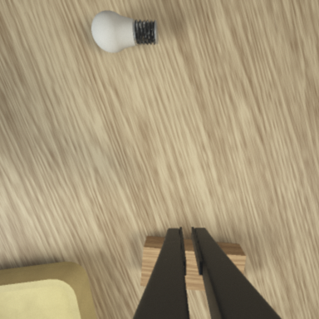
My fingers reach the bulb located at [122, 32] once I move 42 mm to the left, 128 mm up and 45 mm forward.
